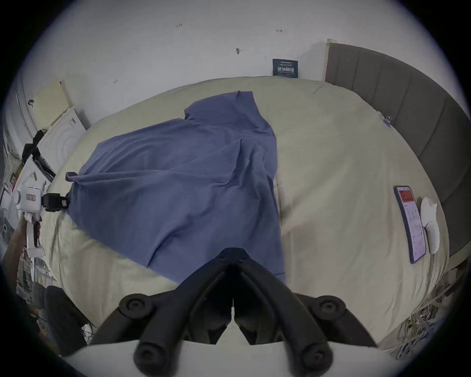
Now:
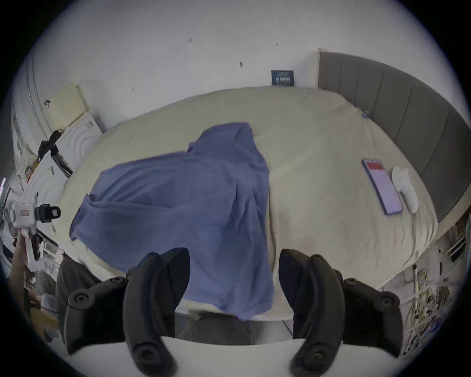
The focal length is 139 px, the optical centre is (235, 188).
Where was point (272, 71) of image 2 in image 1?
[274, 60]
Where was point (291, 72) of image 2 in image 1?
[295, 62]
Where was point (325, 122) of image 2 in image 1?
[349, 127]
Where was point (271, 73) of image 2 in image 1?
[273, 62]
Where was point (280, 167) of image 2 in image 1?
[299, 208]
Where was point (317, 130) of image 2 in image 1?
[343, 141]
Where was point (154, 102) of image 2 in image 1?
[139, 95]
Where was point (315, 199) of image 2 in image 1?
[346, 263]
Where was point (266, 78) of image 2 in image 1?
[266, 68]
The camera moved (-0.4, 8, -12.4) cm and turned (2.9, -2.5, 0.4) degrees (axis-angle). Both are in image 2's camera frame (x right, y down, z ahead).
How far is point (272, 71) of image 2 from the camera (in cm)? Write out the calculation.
In image 1: (274, 60)
Lens distortion: too large to triangulate
Estimated depth: about 78.4 cm
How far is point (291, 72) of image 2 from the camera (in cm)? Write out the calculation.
In image 1: (295, 62)
Lens distortion: too large to triangulate
Estimated depth: about 76.4 cm
